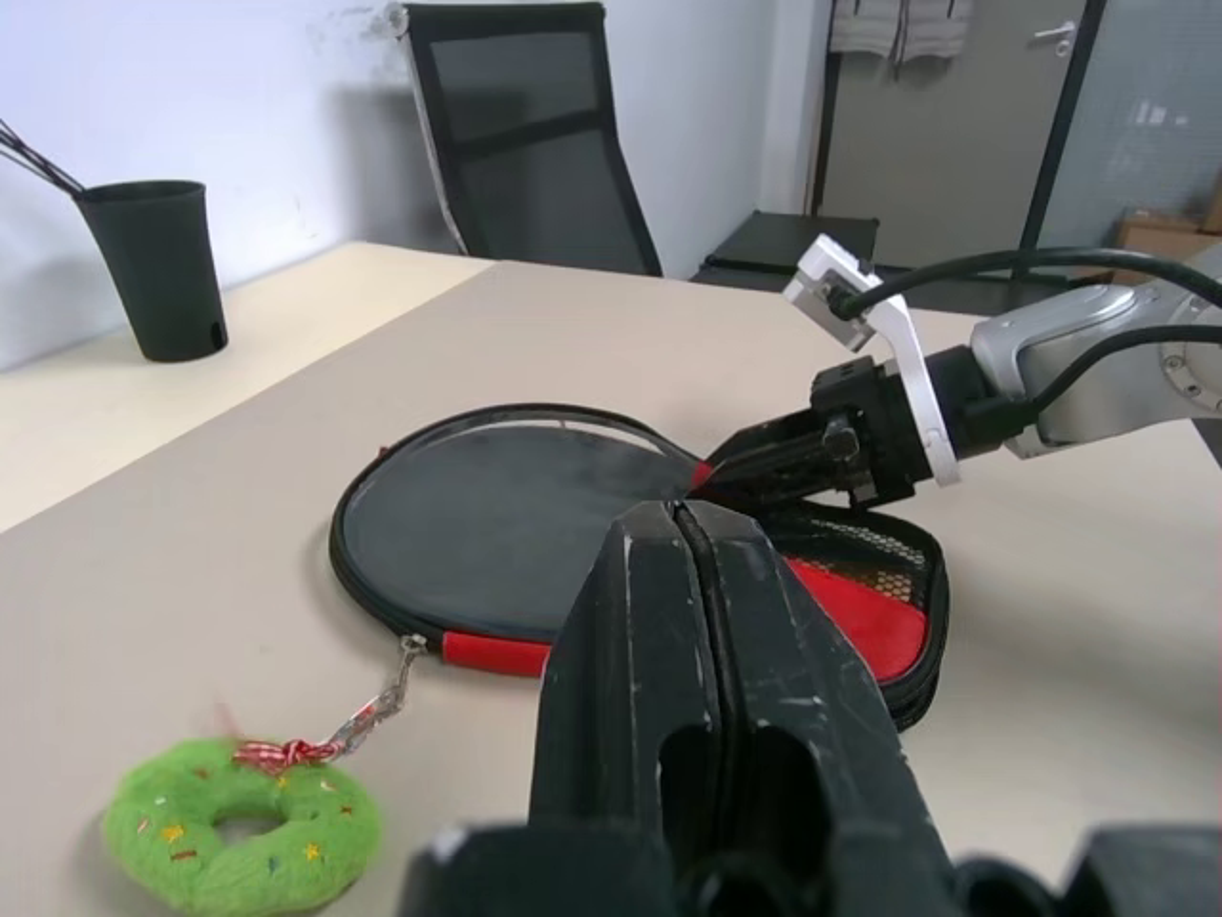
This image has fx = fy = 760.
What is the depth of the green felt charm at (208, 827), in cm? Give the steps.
True size ≈ 7.8 cm
Endpoints: (113, 803), (363, 867)
Apparent size = √((363 - 113)² + (867 - 803)²) = 258 px
Distance = focal length × true size / apparent size = 760 × 7.8 / 258 = 23.0 cm
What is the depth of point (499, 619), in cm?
30.3
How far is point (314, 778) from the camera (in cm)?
23.4
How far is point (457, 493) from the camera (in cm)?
38.8
